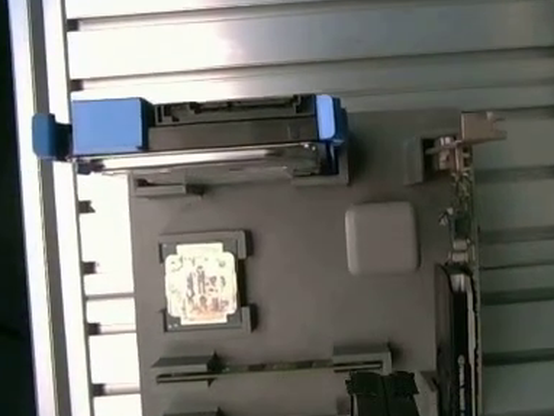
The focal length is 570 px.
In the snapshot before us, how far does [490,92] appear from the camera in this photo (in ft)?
1.178

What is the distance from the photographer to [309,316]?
1.191 feet

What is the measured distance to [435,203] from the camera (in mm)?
355

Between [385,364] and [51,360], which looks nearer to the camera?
[385,364]

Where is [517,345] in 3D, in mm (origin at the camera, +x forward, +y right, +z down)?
(357, 156, 90)

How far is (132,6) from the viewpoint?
0.385 m

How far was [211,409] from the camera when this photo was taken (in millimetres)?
371

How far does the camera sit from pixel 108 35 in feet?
1.267

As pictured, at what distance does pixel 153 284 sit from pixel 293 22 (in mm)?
192

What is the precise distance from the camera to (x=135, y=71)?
38.4cm

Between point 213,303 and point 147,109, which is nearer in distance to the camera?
point 147,109

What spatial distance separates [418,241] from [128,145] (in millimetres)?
117

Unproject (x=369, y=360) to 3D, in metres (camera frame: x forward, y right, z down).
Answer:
(0.339, 0.055, 0.091)

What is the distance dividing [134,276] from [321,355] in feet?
0.424

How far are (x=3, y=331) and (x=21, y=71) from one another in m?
1.006

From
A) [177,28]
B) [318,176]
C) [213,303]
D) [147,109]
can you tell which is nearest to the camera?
[147,109]

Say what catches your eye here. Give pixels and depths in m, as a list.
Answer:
- upright expansion card (461, 267): 0.294 m
- square silver processor (203, 281): 0.357 m
- hard drive (208, 129): 0.221 m

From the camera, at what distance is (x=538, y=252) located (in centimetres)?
35.6
